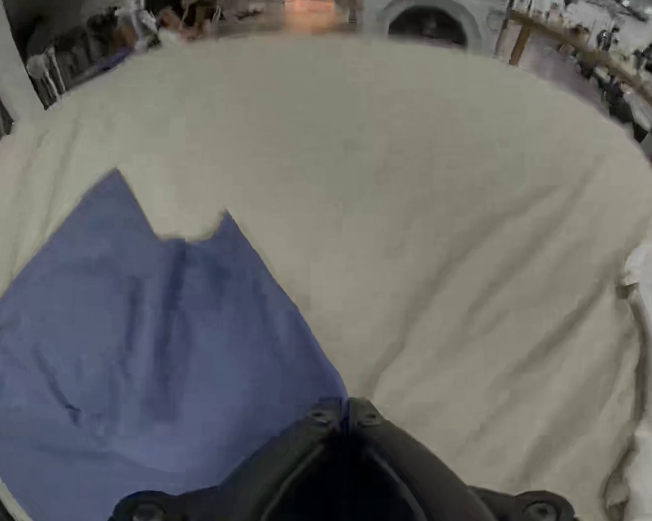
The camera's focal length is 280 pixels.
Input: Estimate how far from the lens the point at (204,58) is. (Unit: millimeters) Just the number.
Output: 544
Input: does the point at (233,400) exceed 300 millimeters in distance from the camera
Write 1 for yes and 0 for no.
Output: 0
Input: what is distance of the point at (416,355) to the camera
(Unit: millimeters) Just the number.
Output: 174
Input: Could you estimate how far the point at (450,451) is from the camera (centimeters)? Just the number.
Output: 13.8
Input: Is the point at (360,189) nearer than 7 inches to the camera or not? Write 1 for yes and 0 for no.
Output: 0
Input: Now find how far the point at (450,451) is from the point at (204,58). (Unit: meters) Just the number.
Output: 0.847
